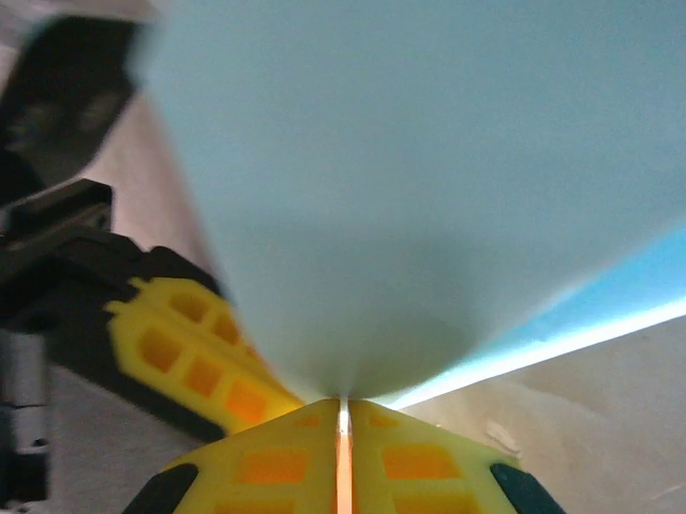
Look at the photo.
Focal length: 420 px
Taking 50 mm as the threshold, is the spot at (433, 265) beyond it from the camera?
yes
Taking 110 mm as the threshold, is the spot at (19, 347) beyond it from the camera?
no
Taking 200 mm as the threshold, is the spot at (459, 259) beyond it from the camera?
no
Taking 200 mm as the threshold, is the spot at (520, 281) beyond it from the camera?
no
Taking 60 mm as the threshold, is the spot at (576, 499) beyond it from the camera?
yes
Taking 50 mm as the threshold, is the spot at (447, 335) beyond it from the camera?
yes
